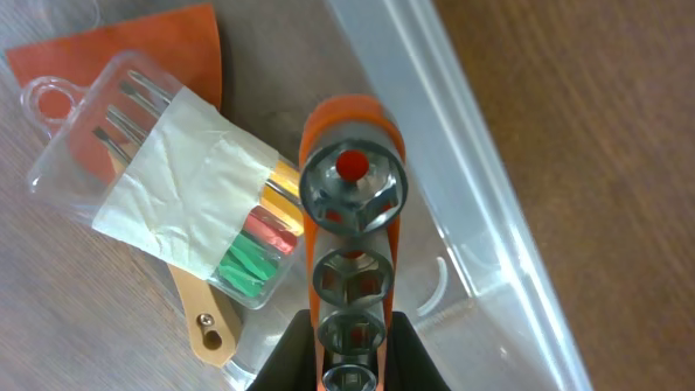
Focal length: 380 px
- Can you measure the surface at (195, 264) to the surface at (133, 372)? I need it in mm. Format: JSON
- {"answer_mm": 130}
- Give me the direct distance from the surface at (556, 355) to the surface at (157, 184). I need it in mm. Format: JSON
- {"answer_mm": 252}
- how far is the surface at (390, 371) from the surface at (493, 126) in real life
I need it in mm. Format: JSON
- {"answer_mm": 166}
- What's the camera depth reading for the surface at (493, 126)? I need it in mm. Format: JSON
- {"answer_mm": 204}
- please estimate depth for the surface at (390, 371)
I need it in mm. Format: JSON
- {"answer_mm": 71}
